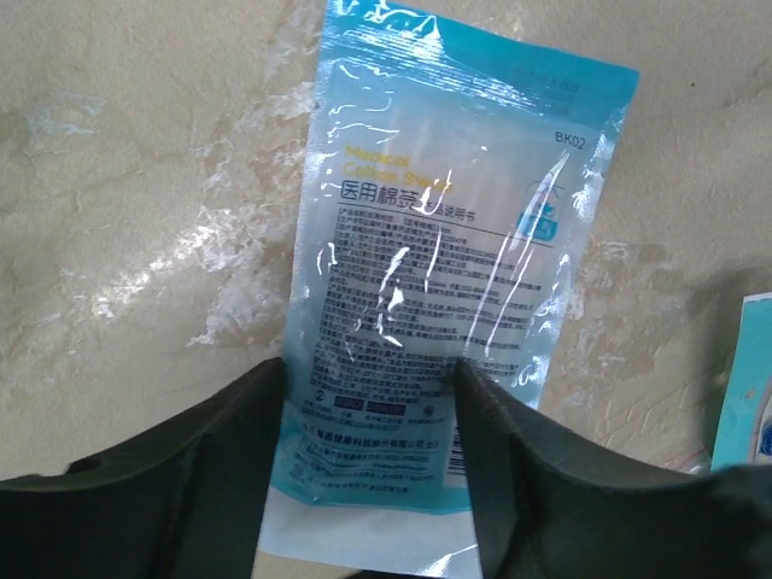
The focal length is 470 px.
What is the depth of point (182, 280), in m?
0.148
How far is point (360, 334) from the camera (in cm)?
13.8
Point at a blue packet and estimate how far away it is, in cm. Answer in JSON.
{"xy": [448, 241], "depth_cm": 13.9}
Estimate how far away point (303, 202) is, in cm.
14.5
